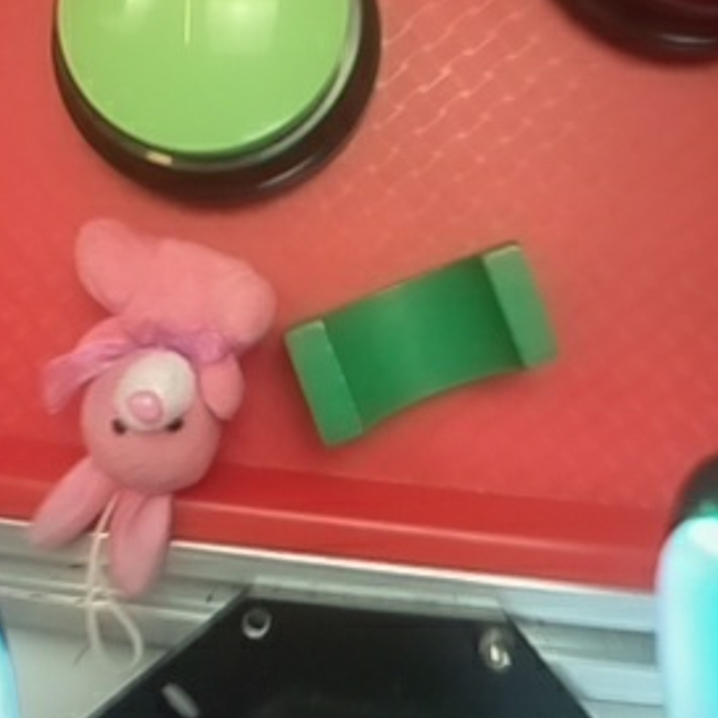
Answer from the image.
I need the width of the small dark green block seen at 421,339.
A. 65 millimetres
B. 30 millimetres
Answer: B
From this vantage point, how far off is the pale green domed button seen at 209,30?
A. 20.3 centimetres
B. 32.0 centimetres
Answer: A
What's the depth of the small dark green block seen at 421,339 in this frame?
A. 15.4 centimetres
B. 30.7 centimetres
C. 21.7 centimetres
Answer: C
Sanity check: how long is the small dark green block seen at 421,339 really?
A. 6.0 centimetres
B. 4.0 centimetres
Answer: A
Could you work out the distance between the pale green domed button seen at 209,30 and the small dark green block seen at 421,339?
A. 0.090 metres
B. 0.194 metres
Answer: A
